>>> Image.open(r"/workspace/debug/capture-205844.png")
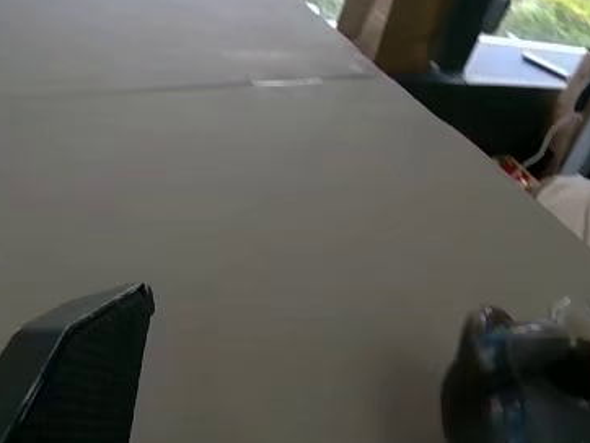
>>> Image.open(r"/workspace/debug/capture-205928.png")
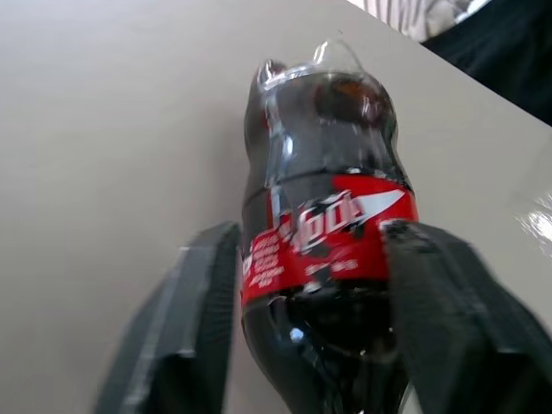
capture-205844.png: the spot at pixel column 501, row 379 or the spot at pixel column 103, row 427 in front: The spot at pixel column 103, row 427.
